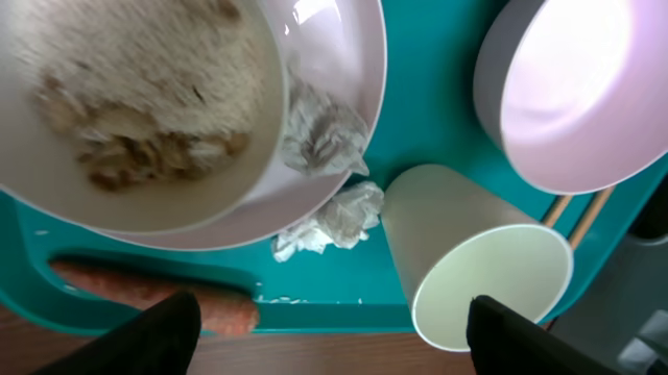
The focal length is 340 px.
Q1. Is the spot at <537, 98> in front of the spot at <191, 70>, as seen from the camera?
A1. nope

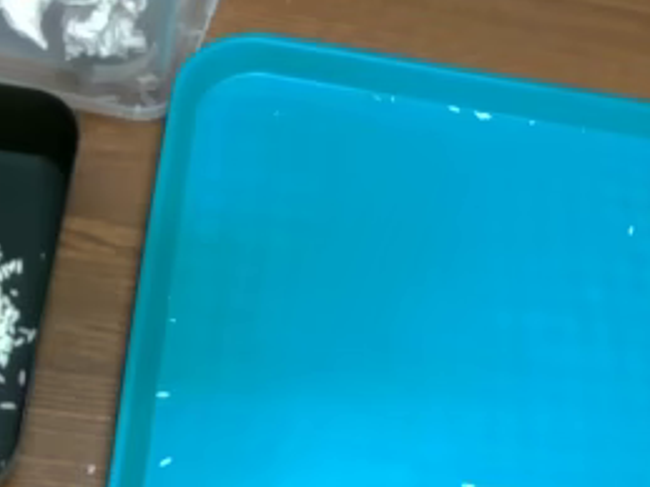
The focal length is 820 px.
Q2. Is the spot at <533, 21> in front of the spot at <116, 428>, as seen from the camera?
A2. nope

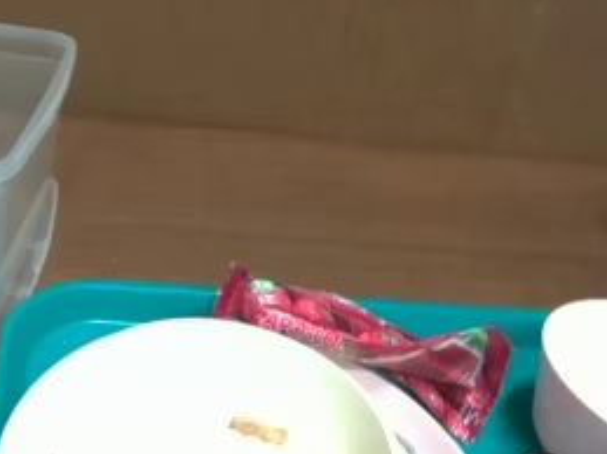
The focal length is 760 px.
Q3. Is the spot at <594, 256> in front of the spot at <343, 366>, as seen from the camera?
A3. nope

